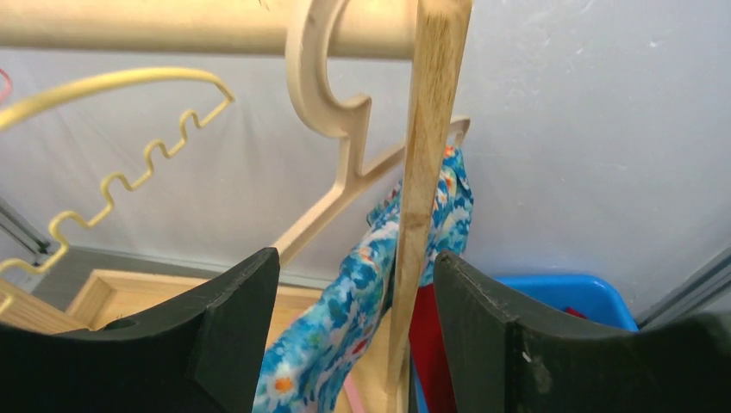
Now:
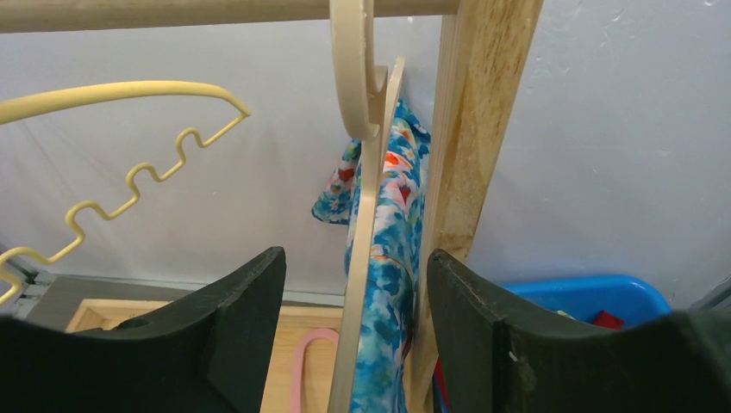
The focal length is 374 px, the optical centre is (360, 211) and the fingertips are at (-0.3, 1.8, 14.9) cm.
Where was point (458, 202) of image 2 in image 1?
[416, 188]
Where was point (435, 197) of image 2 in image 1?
[403, 185]
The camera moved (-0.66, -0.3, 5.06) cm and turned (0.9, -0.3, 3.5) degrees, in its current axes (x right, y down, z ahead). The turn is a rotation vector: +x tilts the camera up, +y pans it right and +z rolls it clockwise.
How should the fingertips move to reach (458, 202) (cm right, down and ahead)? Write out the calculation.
In image 1: (416, 188)
Lens distortion: small
With the camera's turn undone = (416, 188) rotated by (-0.9, 0.3, -3.5) degrees = (417, 190)
Parallax in x = 417 - 458 = -41 px
Pixels from centre = 417 - 360 = 57 px
Depth = (focal length * move right - pixels from centre * move ahead) / parallax = (374 * (-0.66) - 57 * 5.06) / (-41) = (-246.84 - 288.42) / (-41) = -535.26 / (-41) = 13.1 cm
Right of the camera = (x - centre x) * depth / focal length = (458 - 360) * 13.1 / 374 = 3.4 cm
Down from the camera = (y - centre y) * depth / focal length = (202 - 211) * 13.1 / 374 = -0.3 cm
Offset = (right, down, depth) - fingertips = (3.4, -0.3, 13.1) - (-0.3, 1.8, 14.9) = (3.7, -2.1, -1.8) cm
If I closed now, would that point be between the fingertips? no
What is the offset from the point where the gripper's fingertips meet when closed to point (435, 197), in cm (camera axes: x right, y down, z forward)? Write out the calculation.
In image 1: (403, 185)
Lens distortion: small
With the camera's turn undone = (403, 185) rotated by (-0.9, 0.3, -3.5) degrees = (403, 188)
Parallax in x = 403 - 435 = -32 px
Pixels from centre = 403 - 360 = 43 px
Depth = (focal length * move right - pixels from centre * move ahead) / parallax = (374 * (-0.66) - 43 * 5.06) / (-32) = (-246.84 - 217.58) / (-32) = -464.42 / (-32) = 14.5 cm
Right of the camera = (x - centre x) * depth / focal length = (435 - 360) * 14.5 / 374 = 2.9 cm
Down from the camera = (y - centre y) * depth / focal length = (197 - 211) * 14.5 / 374 = -0.5 cm
Offset = (right, down, depth) - fingertips = (2.9, -0.5, 14.5) - (-0.3, 1.8, 14.9) = (3.2, -2.3, -0.4) cm
If I closed now, would that point be between the fingertips? no
